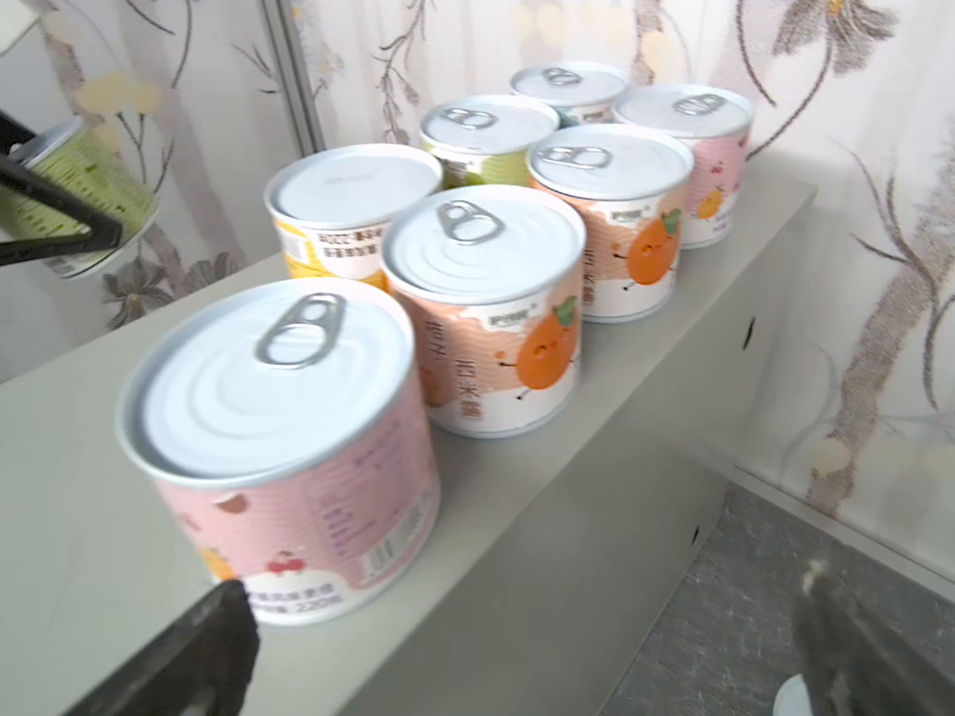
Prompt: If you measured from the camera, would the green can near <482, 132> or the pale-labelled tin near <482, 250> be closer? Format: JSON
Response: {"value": "pale-labelled tin"}

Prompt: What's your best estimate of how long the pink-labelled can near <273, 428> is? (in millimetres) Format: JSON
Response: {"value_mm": 96}

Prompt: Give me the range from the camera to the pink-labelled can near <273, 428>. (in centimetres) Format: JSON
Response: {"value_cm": 13.7}

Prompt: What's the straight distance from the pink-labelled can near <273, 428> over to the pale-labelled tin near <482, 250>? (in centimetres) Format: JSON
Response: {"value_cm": 9.1}

